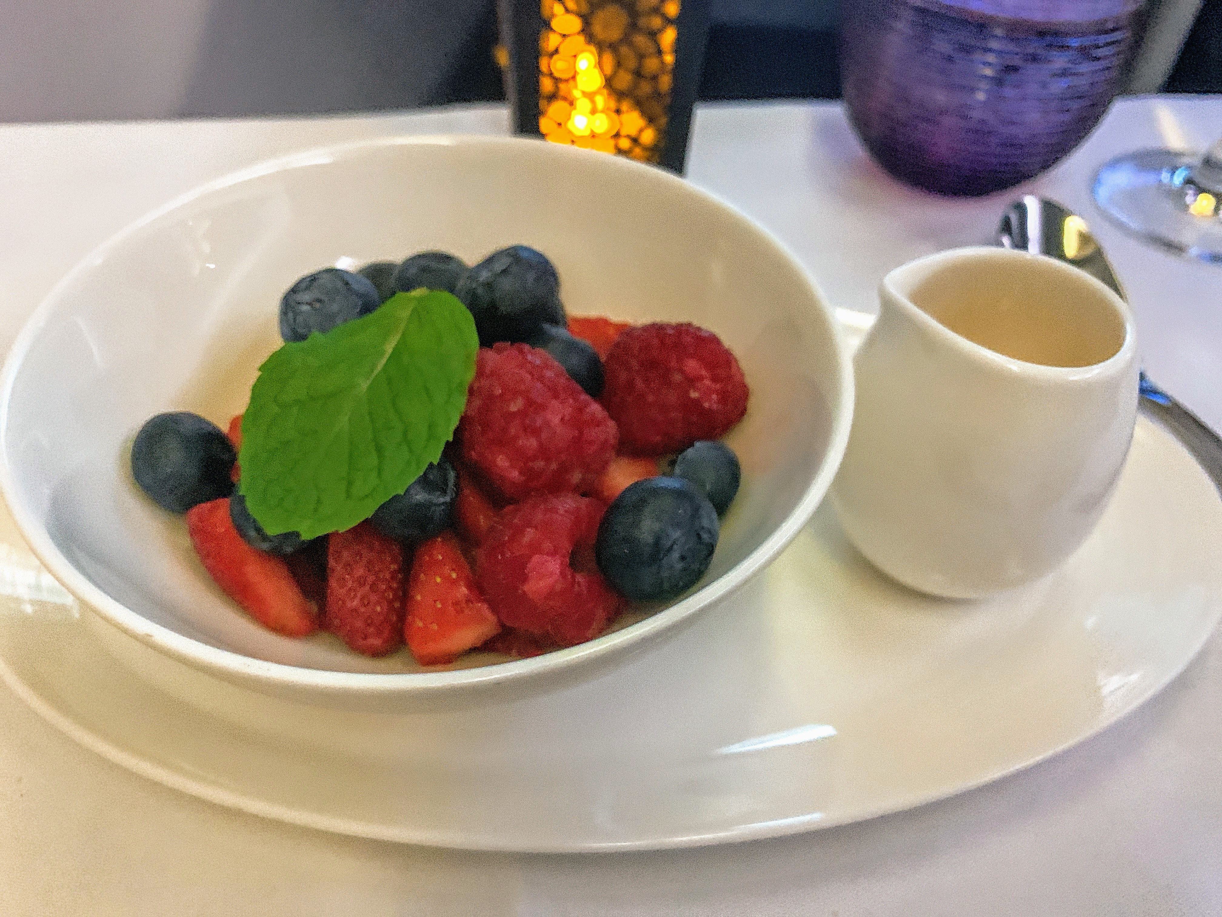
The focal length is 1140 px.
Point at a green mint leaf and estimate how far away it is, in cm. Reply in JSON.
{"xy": [356, 412], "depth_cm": 16.8}
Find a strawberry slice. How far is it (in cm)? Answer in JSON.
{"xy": [445, 604], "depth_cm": 16.7}
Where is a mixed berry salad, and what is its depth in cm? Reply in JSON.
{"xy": [459, 461], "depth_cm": 18.4}
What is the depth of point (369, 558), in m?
0.173
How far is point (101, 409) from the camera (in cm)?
18.4
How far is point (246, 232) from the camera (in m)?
0.212
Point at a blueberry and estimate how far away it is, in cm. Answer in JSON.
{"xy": [656, 538], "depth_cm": 16.2}
